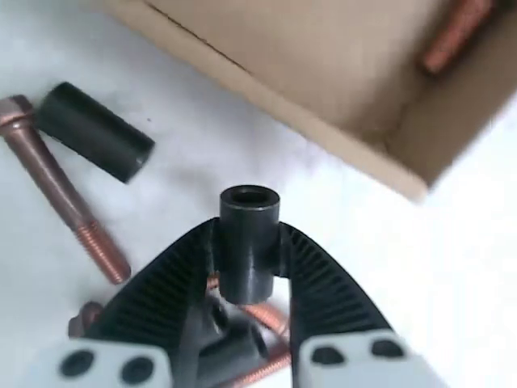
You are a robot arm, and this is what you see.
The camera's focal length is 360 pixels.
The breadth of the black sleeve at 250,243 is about 21 mm.
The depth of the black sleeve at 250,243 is 114 mm.
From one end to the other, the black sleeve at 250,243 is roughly 40 mm.
